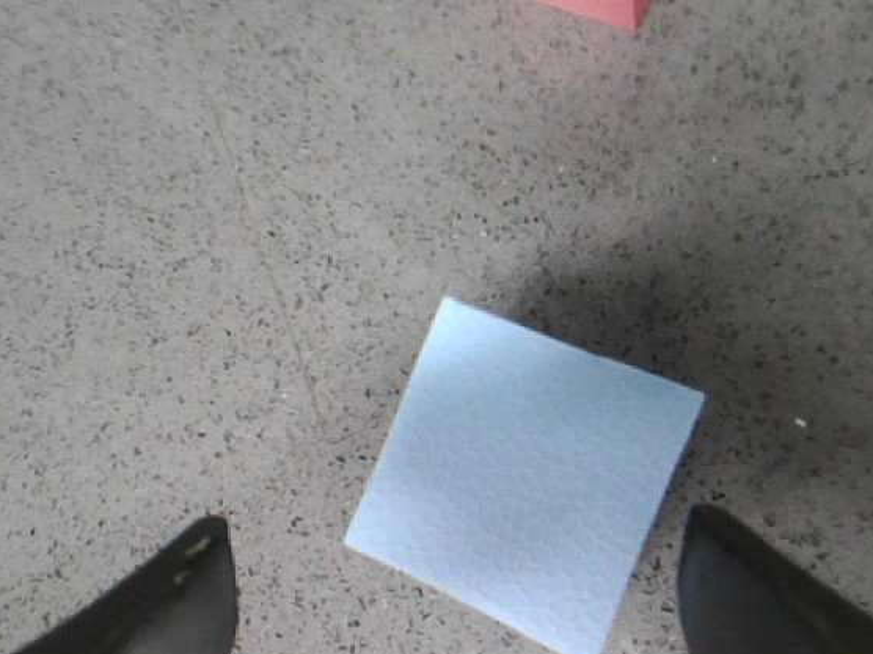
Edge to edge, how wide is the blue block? ~2.3 inches
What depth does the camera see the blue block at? ~6.4 inches
